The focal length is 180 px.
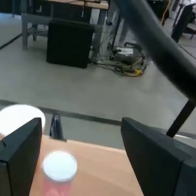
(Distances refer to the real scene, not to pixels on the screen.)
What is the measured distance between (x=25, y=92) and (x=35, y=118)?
1885 mm

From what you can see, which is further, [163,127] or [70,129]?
[163,127]

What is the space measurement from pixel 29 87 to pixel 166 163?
2024mm

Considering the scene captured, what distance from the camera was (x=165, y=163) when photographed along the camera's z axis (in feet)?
0.240

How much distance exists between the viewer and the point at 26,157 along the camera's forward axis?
2.83 inches

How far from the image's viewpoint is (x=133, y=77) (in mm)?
2712

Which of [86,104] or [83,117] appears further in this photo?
[86,104]

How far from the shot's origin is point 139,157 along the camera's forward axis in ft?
0.299

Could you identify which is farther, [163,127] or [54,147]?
[163,127]

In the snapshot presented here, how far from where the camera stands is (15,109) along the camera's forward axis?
160 mm

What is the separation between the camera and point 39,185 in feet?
0.576

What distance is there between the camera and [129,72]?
285.4cm

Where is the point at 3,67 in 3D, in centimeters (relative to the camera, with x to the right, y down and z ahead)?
(-124.5, -40.8, 218.3)

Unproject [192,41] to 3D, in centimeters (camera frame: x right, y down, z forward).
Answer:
(234.2, -142.5, 484.5)

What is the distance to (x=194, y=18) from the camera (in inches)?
173.44

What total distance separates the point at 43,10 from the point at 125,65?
1509 millimetres

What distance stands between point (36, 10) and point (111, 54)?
1.391 m
